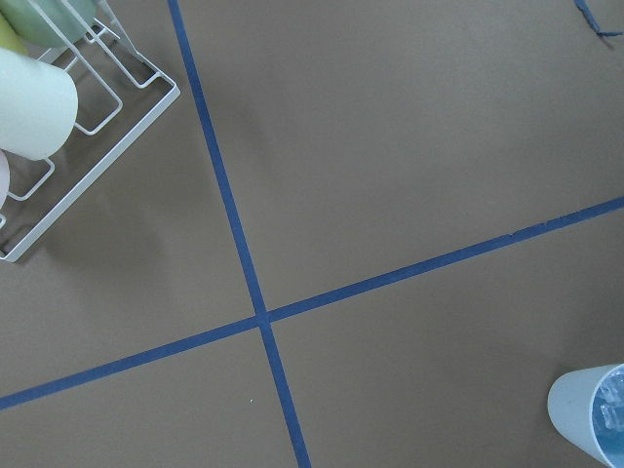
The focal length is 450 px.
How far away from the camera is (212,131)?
440mm

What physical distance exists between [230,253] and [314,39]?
0.768ft

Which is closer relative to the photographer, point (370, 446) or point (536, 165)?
point (370, 446)

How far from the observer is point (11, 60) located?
311 millimetres

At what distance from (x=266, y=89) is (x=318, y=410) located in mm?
304

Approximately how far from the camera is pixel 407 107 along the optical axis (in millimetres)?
441

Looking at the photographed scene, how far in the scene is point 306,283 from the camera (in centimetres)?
40.5

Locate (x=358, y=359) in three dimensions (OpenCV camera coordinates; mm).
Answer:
(39, 105, 389)

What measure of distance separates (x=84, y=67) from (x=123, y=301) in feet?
0.794

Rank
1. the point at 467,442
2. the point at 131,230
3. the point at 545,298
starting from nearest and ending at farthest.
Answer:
the point at 467,442
the point at 545,298
the point at 131,230

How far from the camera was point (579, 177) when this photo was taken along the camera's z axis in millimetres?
419

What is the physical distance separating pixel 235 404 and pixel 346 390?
0.095 m

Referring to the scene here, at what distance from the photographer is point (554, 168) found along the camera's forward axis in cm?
42.2

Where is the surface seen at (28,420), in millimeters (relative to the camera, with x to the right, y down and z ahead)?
(-243, 158, 386)

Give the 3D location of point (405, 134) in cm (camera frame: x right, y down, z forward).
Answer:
(8.9, -9.8, 43.4)

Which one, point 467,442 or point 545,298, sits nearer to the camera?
point 467,442

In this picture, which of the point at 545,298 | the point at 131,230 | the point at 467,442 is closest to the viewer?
the point at 467,442

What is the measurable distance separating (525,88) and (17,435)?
22.02 inches

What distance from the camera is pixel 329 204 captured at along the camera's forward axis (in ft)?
1.380

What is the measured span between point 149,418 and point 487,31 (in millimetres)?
484

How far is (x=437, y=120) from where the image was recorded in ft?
1.432

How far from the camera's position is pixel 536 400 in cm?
37.6

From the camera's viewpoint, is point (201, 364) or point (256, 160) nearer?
point (201, 364)
